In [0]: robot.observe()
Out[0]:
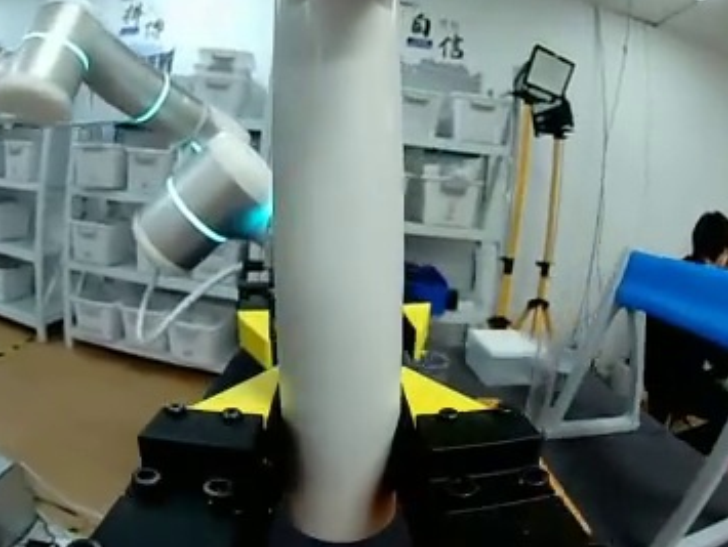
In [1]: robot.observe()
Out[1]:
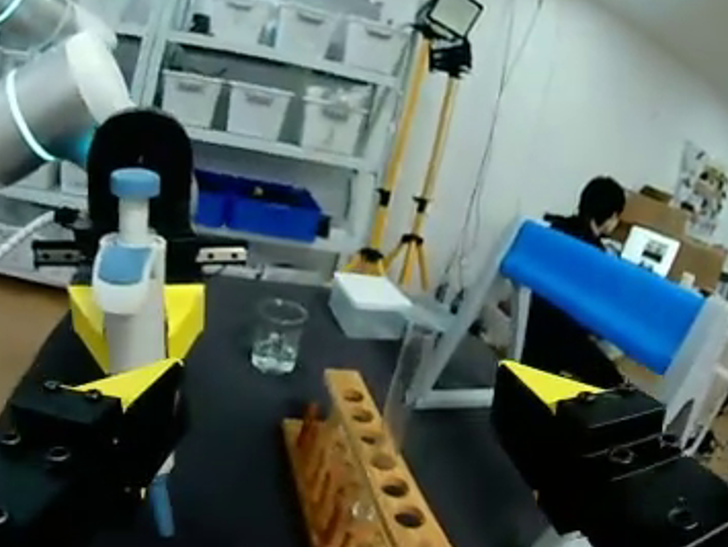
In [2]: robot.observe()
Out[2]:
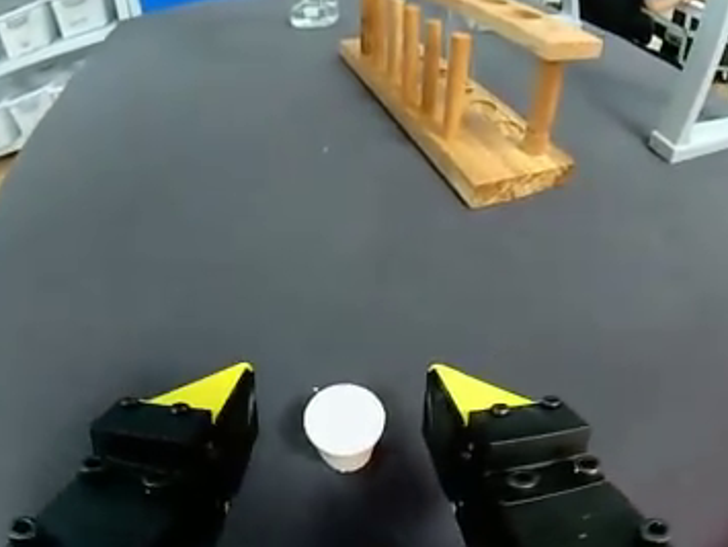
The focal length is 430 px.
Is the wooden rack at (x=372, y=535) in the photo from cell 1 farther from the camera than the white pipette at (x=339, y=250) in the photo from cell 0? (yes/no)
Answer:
Yes.
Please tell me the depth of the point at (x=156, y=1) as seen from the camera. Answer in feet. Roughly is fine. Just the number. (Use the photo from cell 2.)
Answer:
5
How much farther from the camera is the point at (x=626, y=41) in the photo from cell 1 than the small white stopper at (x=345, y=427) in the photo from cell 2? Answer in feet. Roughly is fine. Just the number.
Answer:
9
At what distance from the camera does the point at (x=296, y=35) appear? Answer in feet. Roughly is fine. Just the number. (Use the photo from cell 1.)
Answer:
6
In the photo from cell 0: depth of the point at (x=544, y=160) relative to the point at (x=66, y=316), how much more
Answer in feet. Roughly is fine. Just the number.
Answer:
1
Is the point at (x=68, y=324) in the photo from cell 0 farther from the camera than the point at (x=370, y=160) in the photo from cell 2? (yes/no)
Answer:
Yes.
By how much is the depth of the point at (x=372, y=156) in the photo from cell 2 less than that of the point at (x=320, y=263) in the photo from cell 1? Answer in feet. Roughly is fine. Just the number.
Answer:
7
